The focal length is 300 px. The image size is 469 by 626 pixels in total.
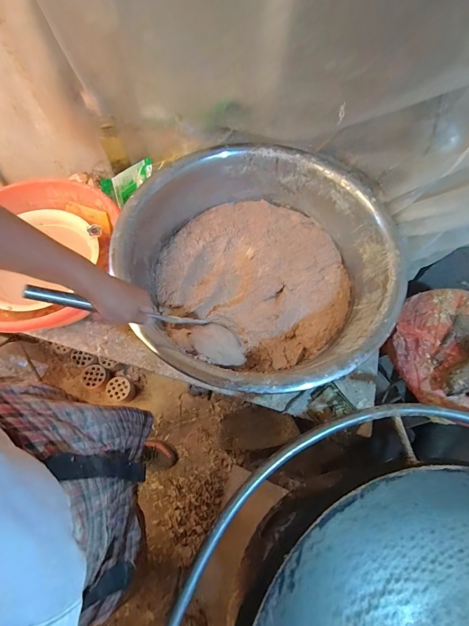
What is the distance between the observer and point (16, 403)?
0.397m

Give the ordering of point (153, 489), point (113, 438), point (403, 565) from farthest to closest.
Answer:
point (153, 489) → point (113, 438) → point (403, 565)

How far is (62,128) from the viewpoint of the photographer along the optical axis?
3.036 feet

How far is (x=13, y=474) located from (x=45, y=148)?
44.22 inches

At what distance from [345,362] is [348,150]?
0.521 m

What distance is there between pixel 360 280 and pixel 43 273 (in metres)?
0.641

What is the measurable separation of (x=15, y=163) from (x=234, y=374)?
1.137m

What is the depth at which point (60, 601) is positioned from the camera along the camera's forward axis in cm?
22.1

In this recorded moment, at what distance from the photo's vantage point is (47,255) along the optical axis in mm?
362

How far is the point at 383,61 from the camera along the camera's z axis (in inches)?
21.04

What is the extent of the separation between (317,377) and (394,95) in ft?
1.813

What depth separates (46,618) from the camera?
0.694ft

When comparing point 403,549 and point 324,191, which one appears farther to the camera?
point 324,191

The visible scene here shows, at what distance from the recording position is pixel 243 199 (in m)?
0.846

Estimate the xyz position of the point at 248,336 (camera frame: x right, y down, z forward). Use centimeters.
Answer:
(3.2, 5.4, 71.4)

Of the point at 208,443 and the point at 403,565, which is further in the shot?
the point at 208,443

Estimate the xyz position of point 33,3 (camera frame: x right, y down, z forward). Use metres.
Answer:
(-0.426, -0.655, 0.647)

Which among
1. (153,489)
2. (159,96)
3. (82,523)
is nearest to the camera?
(82,523)

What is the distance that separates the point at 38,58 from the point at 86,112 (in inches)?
5.84

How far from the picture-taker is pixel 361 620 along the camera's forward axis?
1.217 feet

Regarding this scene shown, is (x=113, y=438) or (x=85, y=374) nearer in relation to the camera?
(x=113, y=438)

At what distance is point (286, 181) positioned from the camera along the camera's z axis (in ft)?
2.644

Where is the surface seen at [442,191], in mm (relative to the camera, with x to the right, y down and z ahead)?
(430, -251, 631)
